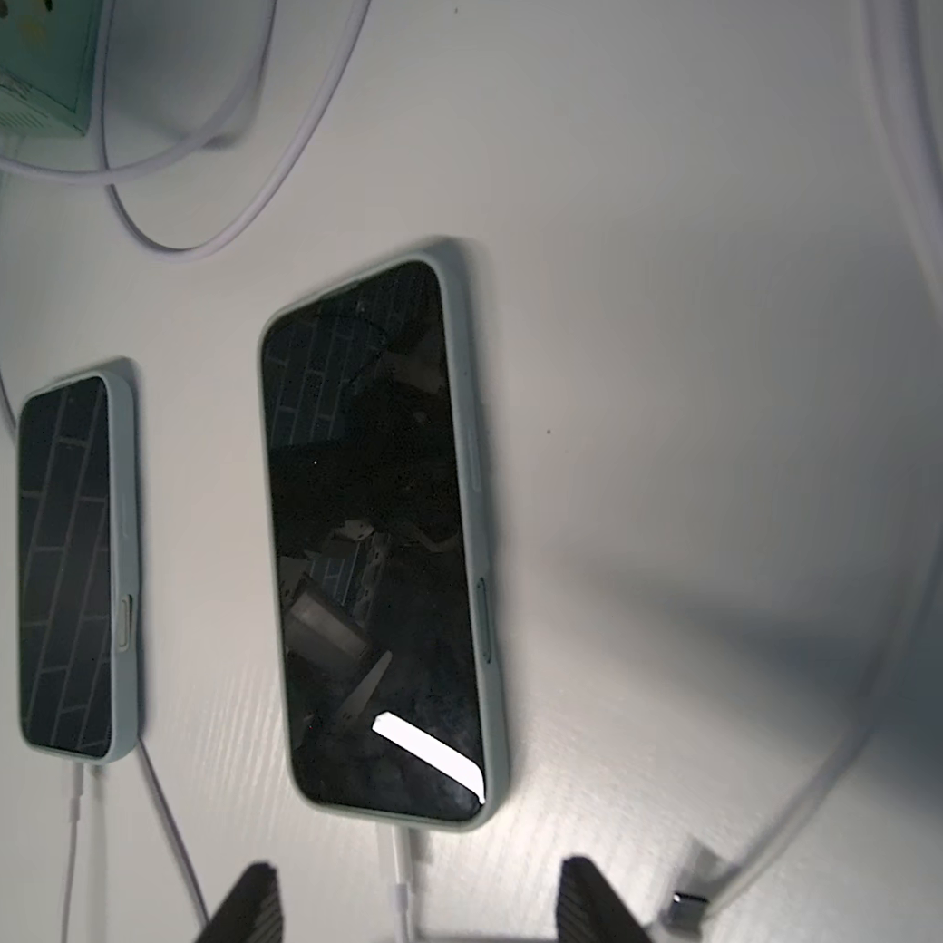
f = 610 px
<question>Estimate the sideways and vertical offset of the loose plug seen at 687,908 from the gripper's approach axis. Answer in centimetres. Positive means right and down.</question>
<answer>6.5, 4.6</answer>
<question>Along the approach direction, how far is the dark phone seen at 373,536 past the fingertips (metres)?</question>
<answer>0.098</answer>
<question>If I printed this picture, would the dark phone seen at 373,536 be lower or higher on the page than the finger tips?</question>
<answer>higher</answer>
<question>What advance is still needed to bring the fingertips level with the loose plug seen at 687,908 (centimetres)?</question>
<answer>2.6</answer>
